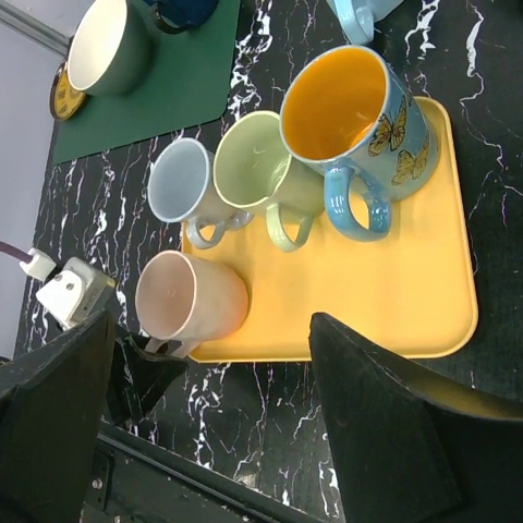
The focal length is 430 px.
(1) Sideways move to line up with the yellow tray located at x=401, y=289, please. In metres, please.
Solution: Should be 0.156 m to the right.
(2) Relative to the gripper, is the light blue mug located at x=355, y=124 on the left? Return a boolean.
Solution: False
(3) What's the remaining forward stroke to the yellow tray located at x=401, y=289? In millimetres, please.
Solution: I'd say 131 mm.
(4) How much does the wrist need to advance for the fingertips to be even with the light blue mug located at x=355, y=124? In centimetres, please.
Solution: Looks like 25.3 cm.
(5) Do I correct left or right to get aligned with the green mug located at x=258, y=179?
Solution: Right for the green mug located at x=258, y=179.
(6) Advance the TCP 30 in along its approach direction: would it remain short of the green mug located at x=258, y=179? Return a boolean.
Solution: False
